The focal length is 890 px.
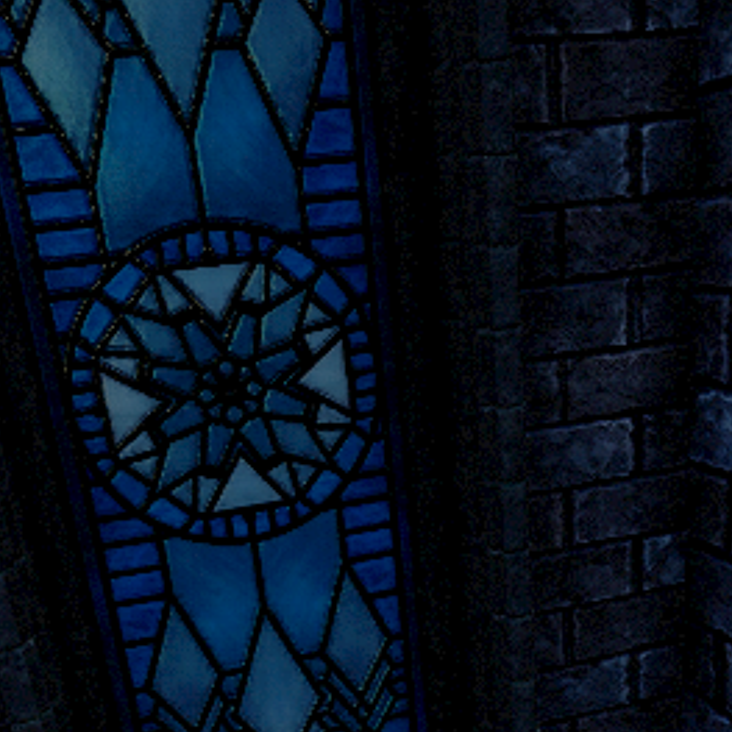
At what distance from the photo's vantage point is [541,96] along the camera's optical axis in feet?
7.93

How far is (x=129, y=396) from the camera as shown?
8.00 ft

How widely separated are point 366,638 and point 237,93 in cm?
157

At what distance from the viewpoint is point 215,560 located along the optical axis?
2.54 metres

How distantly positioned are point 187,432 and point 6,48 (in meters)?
0.99

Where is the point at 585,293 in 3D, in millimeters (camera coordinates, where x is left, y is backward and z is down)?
(-588, -2506, -166)

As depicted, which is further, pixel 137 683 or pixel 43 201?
pixel 137 683

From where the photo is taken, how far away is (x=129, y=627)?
8.17 feet

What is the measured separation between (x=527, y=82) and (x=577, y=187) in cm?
28

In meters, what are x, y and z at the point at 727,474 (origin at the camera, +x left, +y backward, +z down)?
(-1.00, -2.48, 0.32)

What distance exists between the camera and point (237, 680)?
102 inches

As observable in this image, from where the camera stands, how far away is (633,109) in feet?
8.16

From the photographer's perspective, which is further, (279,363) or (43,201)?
(279,363)

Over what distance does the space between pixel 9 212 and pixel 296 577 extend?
124 centimetres

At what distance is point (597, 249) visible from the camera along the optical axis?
2.50 metres

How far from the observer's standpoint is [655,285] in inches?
101

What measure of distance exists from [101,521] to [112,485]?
4.3 inches

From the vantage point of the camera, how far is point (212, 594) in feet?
8.36

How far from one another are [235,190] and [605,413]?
3.85 ft

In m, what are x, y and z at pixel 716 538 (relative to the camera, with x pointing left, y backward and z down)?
(-1.01, -2.54, 0.51)
